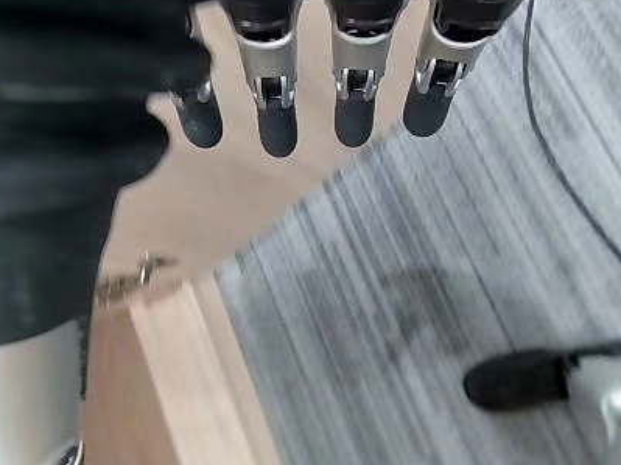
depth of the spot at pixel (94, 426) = 0.69 metres
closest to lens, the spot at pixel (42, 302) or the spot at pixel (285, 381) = The spot at pixel (42, 302)
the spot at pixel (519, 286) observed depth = 0.61 metres
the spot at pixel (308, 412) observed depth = 0.68 metres
